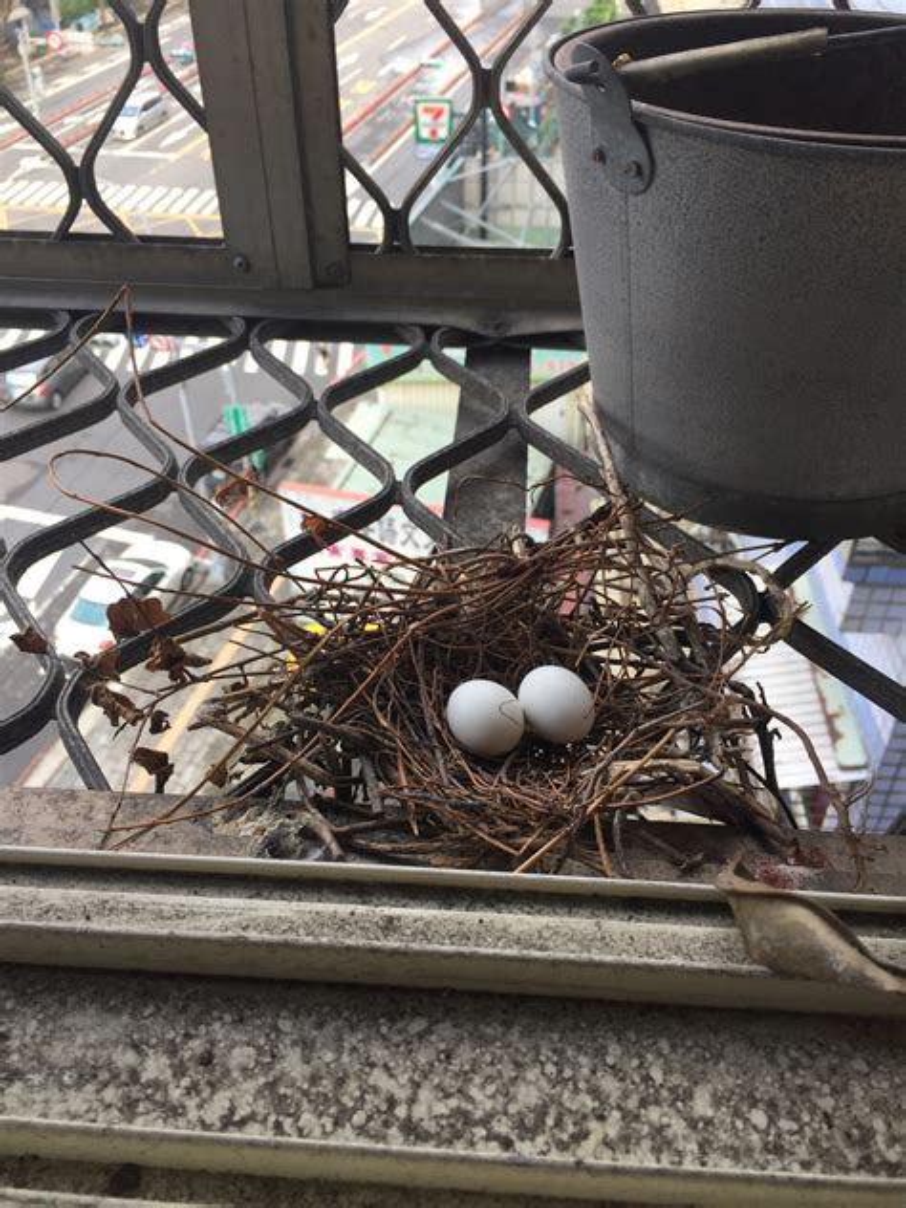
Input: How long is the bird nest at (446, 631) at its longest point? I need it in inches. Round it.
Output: 11 in
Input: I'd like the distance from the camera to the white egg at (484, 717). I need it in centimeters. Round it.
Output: 61 cm
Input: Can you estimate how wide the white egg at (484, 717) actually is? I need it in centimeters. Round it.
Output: 3 cm
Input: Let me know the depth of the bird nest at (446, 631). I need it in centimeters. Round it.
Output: 66 cm
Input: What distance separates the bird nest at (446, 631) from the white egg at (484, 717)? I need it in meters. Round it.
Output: 0.06 m
